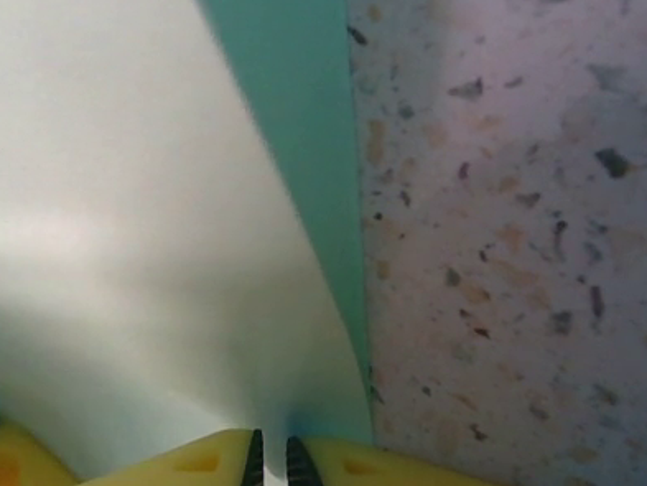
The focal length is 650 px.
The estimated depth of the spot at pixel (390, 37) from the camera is 0.062m.
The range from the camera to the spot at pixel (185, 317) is 0.097m.
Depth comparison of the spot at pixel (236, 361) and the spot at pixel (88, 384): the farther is the spot at pixel (88, 384).
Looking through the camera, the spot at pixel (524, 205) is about 0.062m away.
